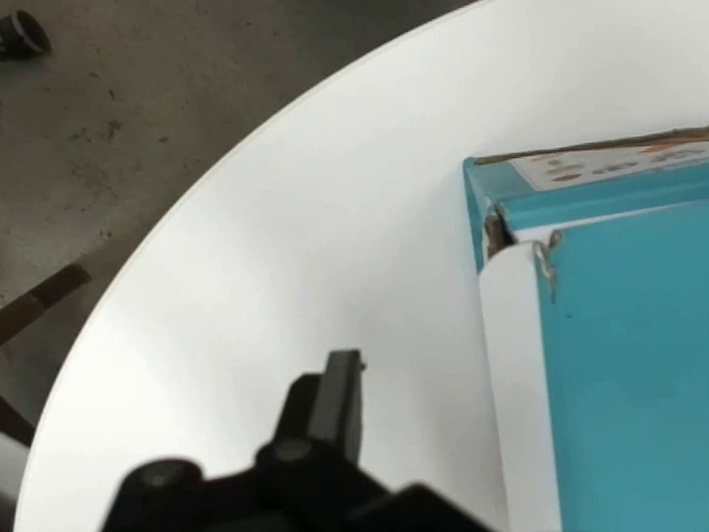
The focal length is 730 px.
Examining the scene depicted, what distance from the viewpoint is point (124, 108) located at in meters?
1.15

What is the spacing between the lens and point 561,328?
0.24 metres

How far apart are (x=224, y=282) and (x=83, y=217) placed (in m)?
0.87

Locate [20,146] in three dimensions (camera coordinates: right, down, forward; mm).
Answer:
(-508, -182, 1179)

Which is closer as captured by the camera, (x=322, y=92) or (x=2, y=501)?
(x=322, y=92)

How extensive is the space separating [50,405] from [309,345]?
161mm

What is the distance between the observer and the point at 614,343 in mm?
240

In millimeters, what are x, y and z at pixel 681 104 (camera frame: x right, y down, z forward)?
(175, -86, 379)

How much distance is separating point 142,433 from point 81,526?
8.0cm

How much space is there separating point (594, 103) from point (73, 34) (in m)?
0.95

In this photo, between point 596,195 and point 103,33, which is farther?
point 103,33

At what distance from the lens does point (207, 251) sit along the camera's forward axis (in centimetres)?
41.6

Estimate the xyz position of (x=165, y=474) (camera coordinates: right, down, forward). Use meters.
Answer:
(-0.027, 0.030, 0.106)

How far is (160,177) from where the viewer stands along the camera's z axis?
1.18 meters

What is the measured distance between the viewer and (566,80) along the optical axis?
0.38 metres

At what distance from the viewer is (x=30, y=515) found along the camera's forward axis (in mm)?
471

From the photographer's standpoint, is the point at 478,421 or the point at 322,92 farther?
the point at 478,421

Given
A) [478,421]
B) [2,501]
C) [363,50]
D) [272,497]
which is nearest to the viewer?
[272,497]

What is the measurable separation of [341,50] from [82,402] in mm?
780

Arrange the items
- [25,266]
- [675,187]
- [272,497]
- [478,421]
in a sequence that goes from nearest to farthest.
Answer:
[272,497] → [675,187] → [478,421] → [25,266]

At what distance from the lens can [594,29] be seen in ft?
1.21

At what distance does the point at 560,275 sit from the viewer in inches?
9.23

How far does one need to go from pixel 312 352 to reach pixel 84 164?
0.87 meters
